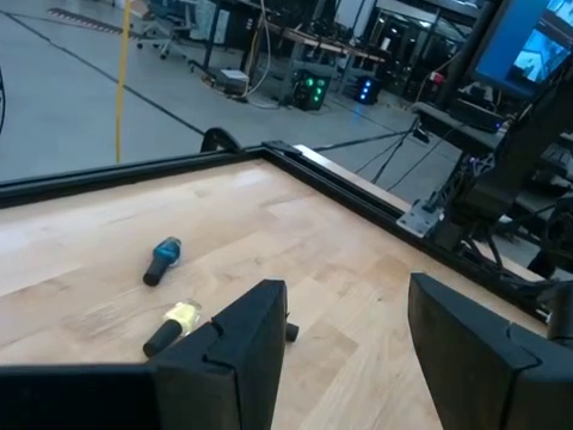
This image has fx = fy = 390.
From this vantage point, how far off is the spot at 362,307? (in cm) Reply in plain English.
The spot at 362,307 appears at a camera distance of 43.9 cm.
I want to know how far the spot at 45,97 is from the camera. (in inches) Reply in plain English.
The spot at 45,97 has a depth from the camera of 111.9 in.
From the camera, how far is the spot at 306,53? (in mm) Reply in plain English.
The estimated depth of the spot at 306,53 from the camera is 5120 mm.
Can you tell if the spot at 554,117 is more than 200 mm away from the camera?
yes
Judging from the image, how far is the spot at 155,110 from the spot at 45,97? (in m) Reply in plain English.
As the crow flies, the spot at 155,110 to the spot at 45,97 is 0.794 m.
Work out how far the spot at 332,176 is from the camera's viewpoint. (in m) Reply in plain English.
Measured from the camera, the spot at 332,176 is 0.732 m away.
